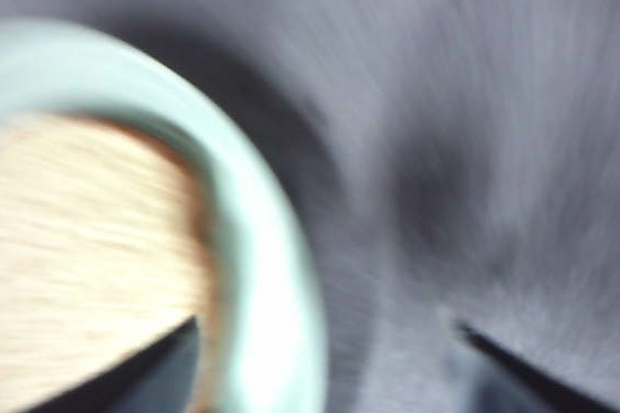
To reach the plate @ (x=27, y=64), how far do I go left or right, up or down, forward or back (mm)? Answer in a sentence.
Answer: In the tool frame, the plate is offset from the fingertips by 106 mm to the left, 64 mm up and 73 mm forward.
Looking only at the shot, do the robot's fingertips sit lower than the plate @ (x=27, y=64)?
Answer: Yes.
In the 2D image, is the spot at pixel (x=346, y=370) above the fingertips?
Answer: No.
